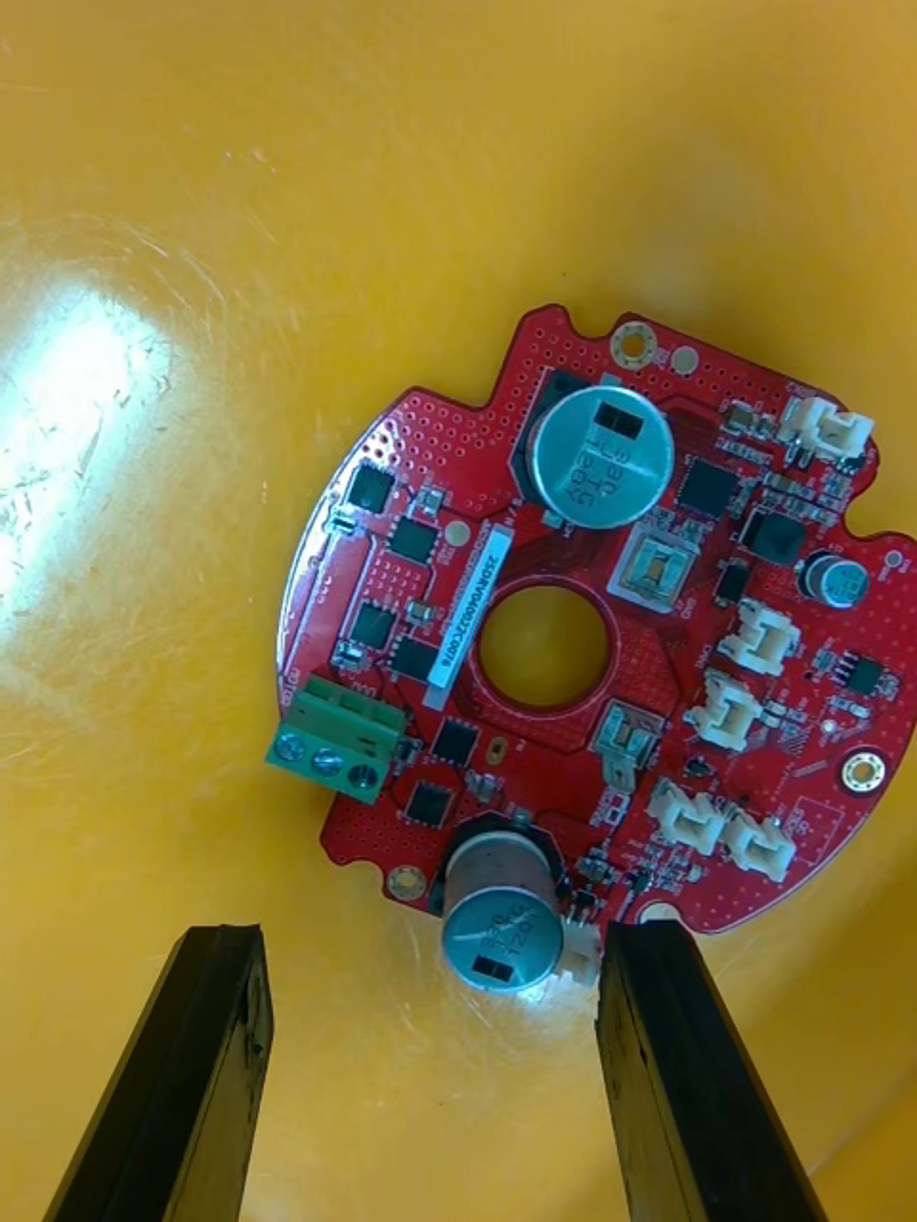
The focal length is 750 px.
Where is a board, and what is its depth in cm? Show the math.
Position in the image: (423, 575)
Edges: (382, 883), (828, 395)
Size in the image = sqrt((828 - 382)^2 + (883 - 395)^2) = 661 px
True size ≈ 9.1 cm
Distance = focal length * true size / size in the image = 750 * 9.1 / 661 = 10.3 cm
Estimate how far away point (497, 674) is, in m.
0.11
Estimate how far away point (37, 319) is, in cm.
9.5
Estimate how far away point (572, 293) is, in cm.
10.1
